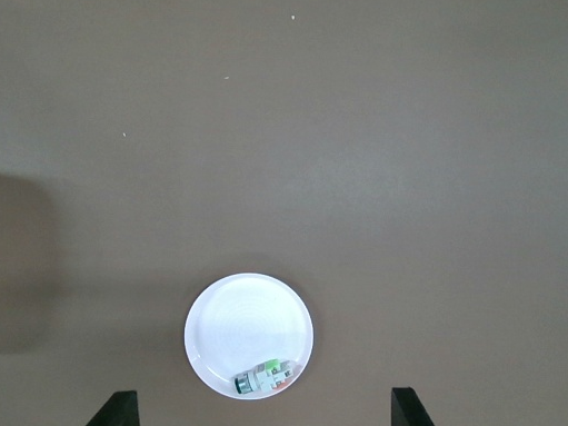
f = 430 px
the white plate near (249, 317)_width (inches): 7.2
the white plate near (249, 317) observed depth (inches): 24.7
